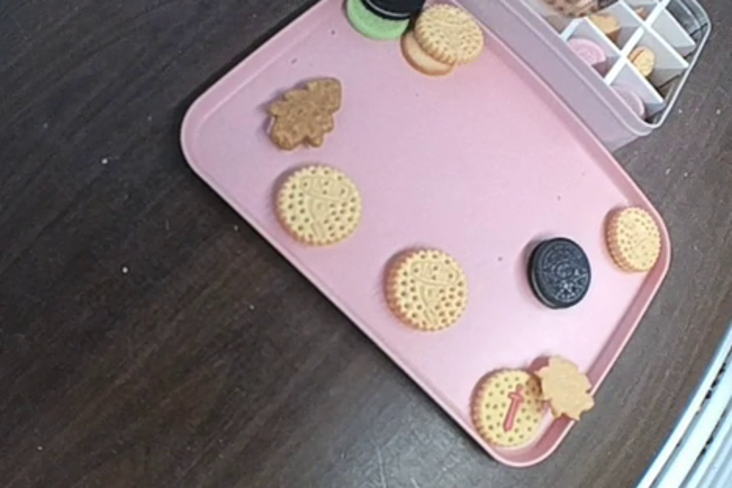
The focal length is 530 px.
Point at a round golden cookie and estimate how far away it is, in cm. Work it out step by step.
Position in the image: (316, 197)
Opposite edges: (276, 205), (360, 205)
Apparent size = 360 - 276 = 84 px
Real size ~ 4.8 cm
Depth = focal length * real size / apparent size = 530 * 4.8 / 84 = 30.3 cm
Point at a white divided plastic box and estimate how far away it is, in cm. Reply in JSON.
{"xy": [660, 17], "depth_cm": 31.4}
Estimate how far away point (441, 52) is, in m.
0.314
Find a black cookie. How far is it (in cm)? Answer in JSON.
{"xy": [557, 266], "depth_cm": 31.0}
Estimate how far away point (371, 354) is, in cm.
30.3
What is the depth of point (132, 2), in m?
0.310
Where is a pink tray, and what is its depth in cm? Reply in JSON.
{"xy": [470, 165], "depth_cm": 32.2}
